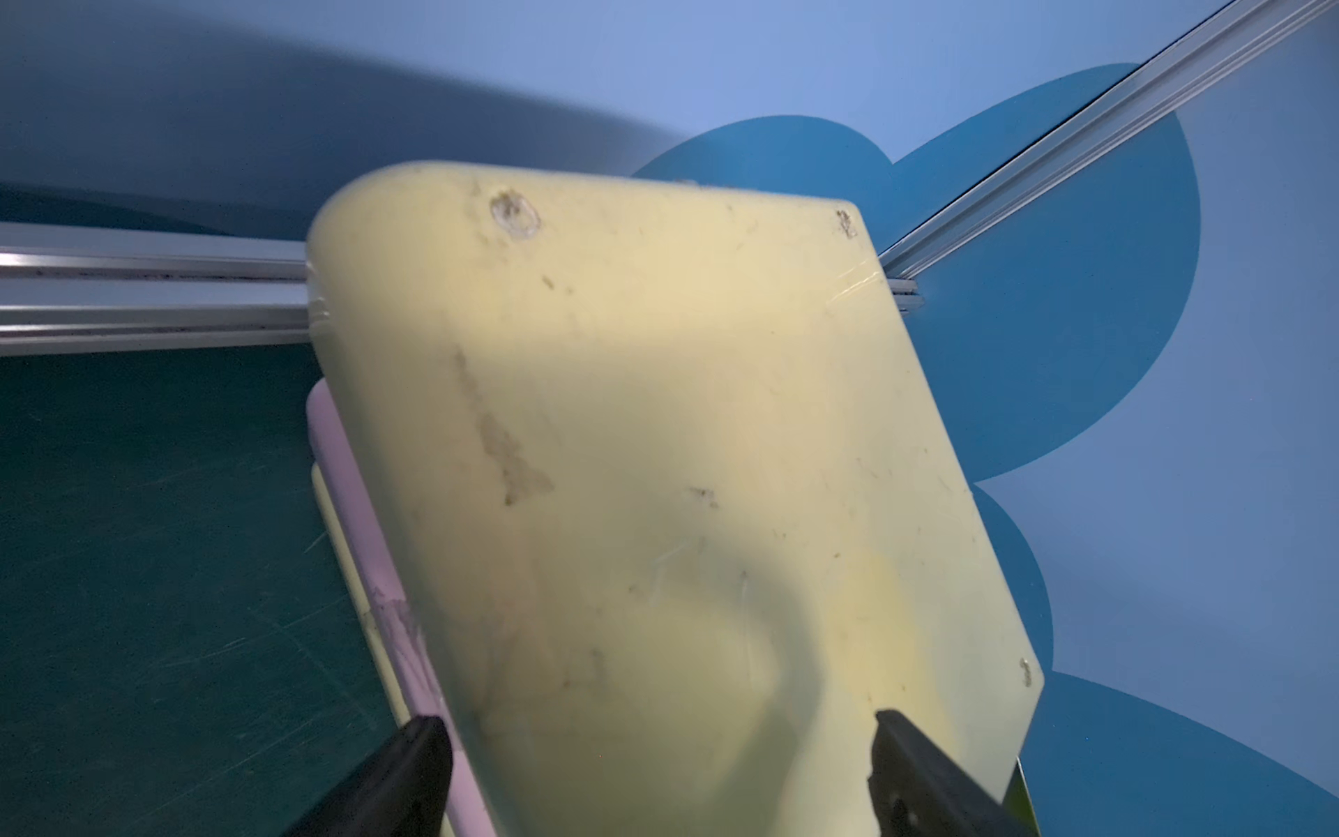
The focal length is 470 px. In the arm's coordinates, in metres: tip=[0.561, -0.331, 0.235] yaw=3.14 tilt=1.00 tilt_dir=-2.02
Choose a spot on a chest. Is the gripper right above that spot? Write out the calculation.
Chest: pixel (615, 398)
Spot straight below the gripper: (664, 697)
Offset right in the image ≈ -0.020 m
Offset up in the image ≈ 0.053 m
Image right, in the arm's axes = (cos(yaw), sin(yaw)) = (cos(3.14), sin(3.14)) = (-1.000, 0.002)
Image up, in the arm's axes = (-sin(yaw), cos(yaw)) = (-0.002, -1.000)
Move = offset right × image right + offset up × image up = -0.020 × (-1.000, 0.002) + 0.053 × (-0.002, -1.000) = (0.020, -0.053) m
Goal = tip + move = (0.561, -0.331) + (0.020, -0.053) = (0.581, -0.384) m
Length of the move = √(0.020² + (-0.053)²) = 0.057 m
Lined up (within 0.02 m)? 0.057 ≥ 0.02, so no
